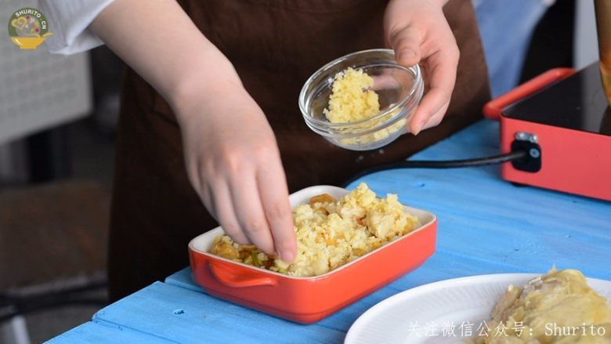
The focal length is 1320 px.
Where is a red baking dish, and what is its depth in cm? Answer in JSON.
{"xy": [316, 287], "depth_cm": 94.6}
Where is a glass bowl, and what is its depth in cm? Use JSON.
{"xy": [387, 89], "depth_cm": 113.9}
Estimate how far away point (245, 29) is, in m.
1.292
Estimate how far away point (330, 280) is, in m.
0.951
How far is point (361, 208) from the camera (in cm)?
103.8
